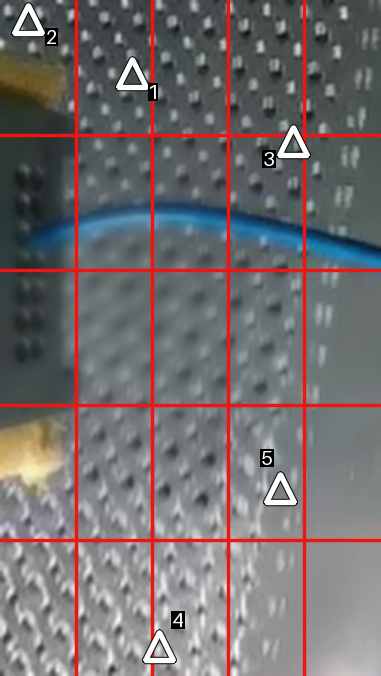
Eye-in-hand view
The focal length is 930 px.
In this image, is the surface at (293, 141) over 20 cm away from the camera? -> yes
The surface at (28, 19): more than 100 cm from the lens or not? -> no
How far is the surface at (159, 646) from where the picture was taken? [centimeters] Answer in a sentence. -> Measured from the camera, the surface at (159, 646) is 47.8 cm away.
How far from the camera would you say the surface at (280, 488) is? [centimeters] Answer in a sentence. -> Measured from the camera, the surface at (280, 488) is 46.2 cm away.
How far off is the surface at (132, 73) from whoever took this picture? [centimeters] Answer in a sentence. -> The distance from the camera to the surface at (132, 73) is 49.2 cm.
